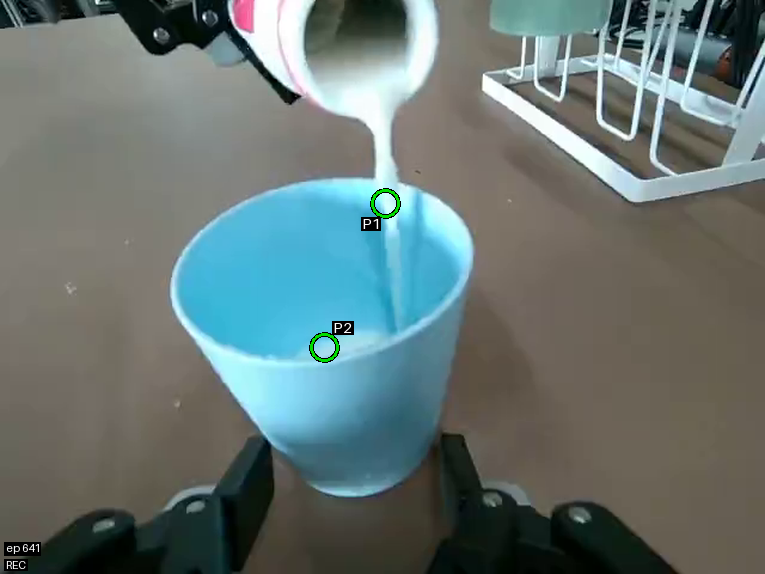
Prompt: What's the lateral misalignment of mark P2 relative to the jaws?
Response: Estimate: 0.6 inches left.

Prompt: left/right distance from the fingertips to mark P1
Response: 0.4 inches right, more or less.

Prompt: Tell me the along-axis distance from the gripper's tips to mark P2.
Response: Something like 0.9 inches.

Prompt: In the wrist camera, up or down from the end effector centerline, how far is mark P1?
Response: A correction of 3.2 inches up.

